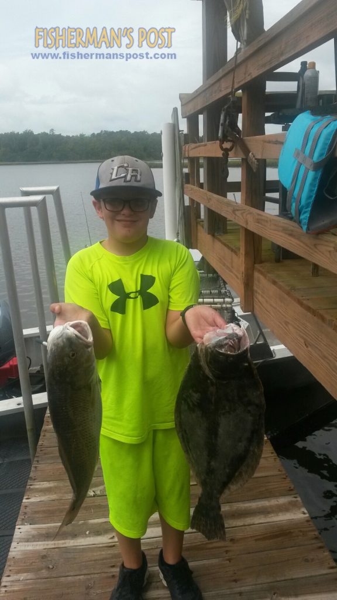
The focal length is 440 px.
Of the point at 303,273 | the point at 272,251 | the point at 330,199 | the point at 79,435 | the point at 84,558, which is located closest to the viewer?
the point at 79,435

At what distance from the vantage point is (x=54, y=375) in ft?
4.83

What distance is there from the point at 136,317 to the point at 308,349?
1.01 metres

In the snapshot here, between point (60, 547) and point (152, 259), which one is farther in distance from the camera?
point (60, 547)

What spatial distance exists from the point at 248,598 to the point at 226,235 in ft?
11.6

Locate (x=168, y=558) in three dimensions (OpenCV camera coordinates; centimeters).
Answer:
(0, 141, 240)

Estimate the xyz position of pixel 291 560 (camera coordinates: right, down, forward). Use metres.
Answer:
(0.74, 1.57, 2.64)

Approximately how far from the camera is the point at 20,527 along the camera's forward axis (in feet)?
9.65

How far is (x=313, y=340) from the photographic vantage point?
2.35 metres

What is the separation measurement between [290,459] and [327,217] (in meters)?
4.68

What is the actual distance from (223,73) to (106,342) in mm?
2792

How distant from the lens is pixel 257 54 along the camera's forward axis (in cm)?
288

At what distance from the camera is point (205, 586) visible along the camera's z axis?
2.50 metres

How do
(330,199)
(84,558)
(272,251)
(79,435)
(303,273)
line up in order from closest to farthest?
(79,435) < (330,199) < (84,558) < (303,273) < (272,251)

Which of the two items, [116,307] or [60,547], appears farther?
[60,547]

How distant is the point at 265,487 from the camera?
3.28 meters

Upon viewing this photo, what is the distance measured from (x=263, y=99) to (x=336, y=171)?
153cm

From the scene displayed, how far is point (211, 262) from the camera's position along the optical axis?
16.6ft

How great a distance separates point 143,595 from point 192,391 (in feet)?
5.07

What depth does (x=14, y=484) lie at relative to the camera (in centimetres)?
404

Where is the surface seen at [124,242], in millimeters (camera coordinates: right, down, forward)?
(-203, -265, 2014)

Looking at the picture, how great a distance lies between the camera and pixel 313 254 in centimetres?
212

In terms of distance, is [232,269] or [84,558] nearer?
[84,558]
